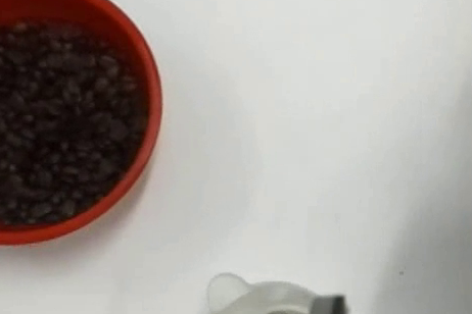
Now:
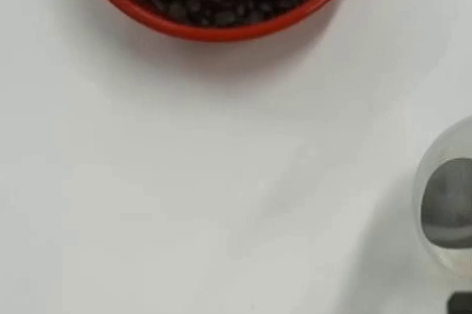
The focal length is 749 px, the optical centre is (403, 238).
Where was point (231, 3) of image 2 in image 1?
[45, 195]
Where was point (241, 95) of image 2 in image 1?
[70, 269]
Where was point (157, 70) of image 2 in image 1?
out of view
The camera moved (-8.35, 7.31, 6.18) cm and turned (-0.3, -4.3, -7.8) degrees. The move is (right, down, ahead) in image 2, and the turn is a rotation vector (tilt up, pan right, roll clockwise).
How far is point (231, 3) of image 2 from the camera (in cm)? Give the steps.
In image 1: (45, 195)
Lens distortion: small
Corrected for the turn = (45, 195) rotated by (0.3, 4.3, 7.8) degrees = (120, 150)
Parallax in y = 150 - 3 = 147 px
Pixels from centre = 150 - 238 = -88 px
Depth = (focal length * move down - pixels from centre * move ahead) / parallax = (749 * 7.31 - (-88) * 6.18) / 147 = (5475.19 - (-543.84)) / 147 = 6019.03 / 147 = 40.9 cm
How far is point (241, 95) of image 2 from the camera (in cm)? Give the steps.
In image 1: (70, 269)
Lens distortion: small
Corrected for the turn = (70, 269) rotated by (0.3, 4.3, 7.8) degrees = (134, 224)
Parallax in y = 224 - 95 = 129 px
Pixels from centre = 224 - 238 = -14 px
Depth = (focal length * move down - pixels from centre * move ahead) / parallax = (749 * 7.31 - (-14) * 6.18) / 129 = (5475.19 - (-86.52)) / 129 = 5561.71 / 129 = 43.1 cm
